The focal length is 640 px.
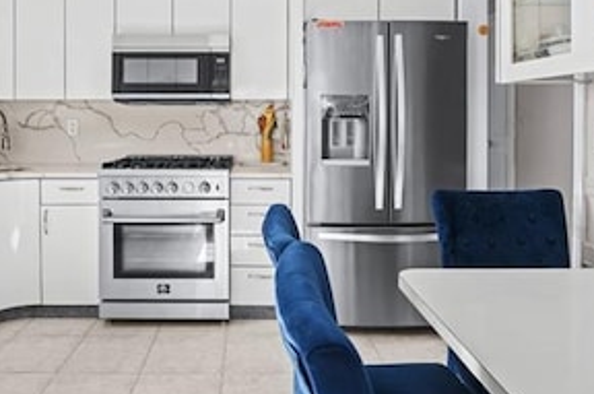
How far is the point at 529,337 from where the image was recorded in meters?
1.35

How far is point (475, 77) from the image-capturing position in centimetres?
373

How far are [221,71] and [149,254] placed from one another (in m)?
1.19

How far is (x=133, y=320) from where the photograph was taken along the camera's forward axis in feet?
12.6

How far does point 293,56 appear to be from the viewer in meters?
3.82

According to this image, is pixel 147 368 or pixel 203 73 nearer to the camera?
pixel 147 368

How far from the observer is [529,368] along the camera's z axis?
1190 millimetres

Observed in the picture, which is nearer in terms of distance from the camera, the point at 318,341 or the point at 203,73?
the point at 318,341

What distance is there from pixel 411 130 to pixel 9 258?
2.45 m

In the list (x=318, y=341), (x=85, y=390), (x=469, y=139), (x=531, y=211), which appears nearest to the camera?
(x=318, y=341)

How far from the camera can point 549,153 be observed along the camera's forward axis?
3.32m

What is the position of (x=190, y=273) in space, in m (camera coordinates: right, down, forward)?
(-0.63, 0.44, 3.79)

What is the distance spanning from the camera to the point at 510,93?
12.2 ft

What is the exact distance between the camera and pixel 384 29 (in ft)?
11.6

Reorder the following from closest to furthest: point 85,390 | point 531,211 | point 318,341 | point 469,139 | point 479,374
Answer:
point 318,341 → point 479,374 → point 531,211 → point 85,390 → point 469,139

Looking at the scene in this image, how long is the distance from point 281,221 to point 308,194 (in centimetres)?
222

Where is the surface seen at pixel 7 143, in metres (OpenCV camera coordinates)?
(-2.02, -0.37, 4.27)

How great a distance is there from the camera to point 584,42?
1.67 m

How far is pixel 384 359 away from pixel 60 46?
2662 mm

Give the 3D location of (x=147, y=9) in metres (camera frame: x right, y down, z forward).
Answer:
(-0.96, -1.20, 3.90)

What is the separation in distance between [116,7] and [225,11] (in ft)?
2.30

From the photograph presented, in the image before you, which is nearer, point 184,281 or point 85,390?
point 85,390

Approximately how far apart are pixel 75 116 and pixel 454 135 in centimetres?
249
